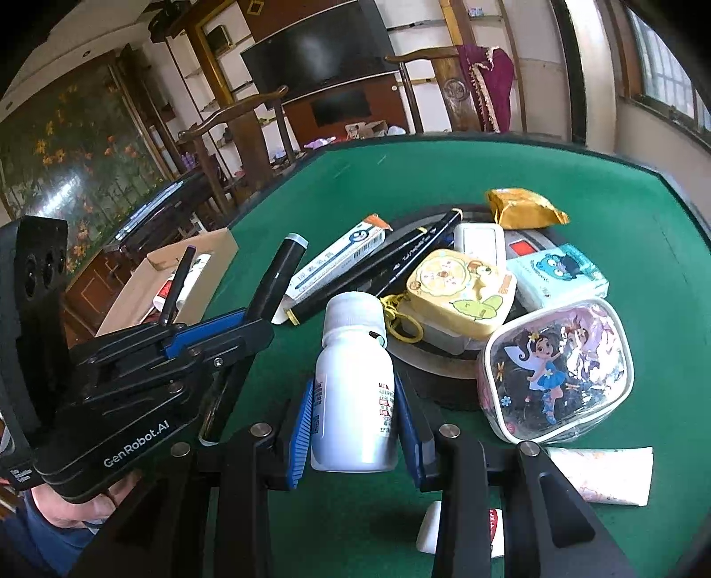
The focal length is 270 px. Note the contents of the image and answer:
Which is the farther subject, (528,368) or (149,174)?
(149,174)

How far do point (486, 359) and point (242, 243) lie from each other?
1.205ft

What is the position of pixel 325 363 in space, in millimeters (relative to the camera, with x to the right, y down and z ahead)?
(-10, 23, 108)

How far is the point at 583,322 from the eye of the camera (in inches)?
4.43

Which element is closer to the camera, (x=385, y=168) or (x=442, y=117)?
(x=385, y=168)

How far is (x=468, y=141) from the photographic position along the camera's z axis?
0.43m

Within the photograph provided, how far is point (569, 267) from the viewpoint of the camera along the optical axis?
0.506 ft

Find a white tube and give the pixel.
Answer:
[600,475]

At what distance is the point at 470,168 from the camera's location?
34.3 centimetres

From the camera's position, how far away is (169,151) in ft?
7.58

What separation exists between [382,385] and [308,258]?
0.715 ft

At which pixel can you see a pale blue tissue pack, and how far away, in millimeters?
(560,275), 153 millimeters

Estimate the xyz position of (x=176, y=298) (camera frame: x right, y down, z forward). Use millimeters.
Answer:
(-196, -9, 263)

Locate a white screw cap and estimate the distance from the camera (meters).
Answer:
[355,313], 0.122 meters

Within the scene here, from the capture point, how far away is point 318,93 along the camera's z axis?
1.75 metres

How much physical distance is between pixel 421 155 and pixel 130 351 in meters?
0.49

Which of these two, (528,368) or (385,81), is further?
(385,81)

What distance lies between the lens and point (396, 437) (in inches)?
3.70

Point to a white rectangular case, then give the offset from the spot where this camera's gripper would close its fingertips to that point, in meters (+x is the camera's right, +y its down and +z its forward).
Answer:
[480, 240], offset (0.092, -0.084, 0.048)

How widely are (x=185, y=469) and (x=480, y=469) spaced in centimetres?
8.0

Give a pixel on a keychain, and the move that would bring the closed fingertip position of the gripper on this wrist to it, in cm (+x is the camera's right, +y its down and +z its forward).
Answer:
(462, 293), offset (6.2, -4.4, 1.6)

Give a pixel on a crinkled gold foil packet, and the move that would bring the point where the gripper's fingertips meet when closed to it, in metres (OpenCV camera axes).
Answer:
[524, 209], offset (0.161, -0.127, 0.077)

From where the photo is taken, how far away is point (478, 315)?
0.13 metres
